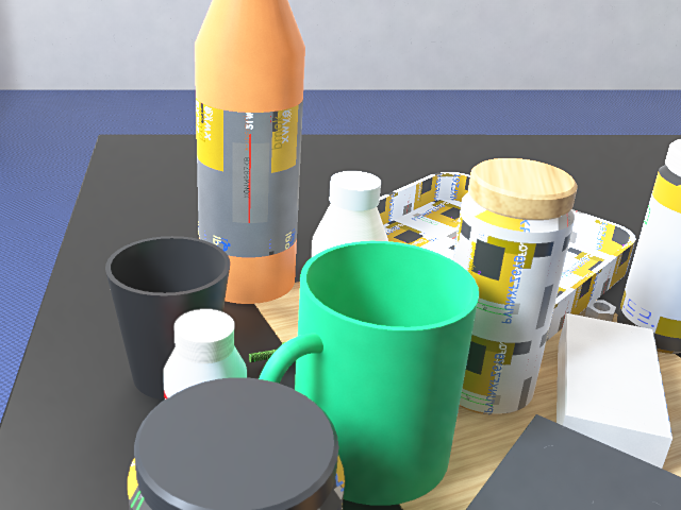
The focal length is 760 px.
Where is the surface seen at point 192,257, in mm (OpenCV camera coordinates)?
(-96, 2, 488)

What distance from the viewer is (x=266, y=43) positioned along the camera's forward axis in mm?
489

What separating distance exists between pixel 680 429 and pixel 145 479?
34.5 cm

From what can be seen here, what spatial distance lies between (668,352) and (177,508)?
40.3cm

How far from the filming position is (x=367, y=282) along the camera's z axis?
0.44m

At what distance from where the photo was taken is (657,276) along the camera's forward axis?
532 mm

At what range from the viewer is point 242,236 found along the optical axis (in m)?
0.55

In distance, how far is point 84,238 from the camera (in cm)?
65.2

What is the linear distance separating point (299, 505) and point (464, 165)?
2.092 feet

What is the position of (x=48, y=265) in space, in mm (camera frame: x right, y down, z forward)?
(-836, 29, 2137)

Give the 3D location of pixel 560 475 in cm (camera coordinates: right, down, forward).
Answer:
(11.4, 11.5, 40.4)

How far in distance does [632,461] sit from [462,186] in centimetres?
38.6

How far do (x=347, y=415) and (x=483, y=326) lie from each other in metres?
0.11

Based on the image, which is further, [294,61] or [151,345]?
[294,61]

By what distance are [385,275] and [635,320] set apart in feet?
0.72

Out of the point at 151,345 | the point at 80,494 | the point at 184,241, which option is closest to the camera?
the point at 80,494

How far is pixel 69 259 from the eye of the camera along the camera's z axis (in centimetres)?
61.7

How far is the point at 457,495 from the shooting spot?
417mm

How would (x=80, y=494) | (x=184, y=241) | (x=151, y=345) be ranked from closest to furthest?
1. (x=80, y=494)
2. (x=151, y=345)
3. (x=184, y=241)

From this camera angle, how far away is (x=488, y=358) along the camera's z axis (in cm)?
45.4

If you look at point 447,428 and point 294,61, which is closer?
point 447,428

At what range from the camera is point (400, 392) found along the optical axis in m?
0.37
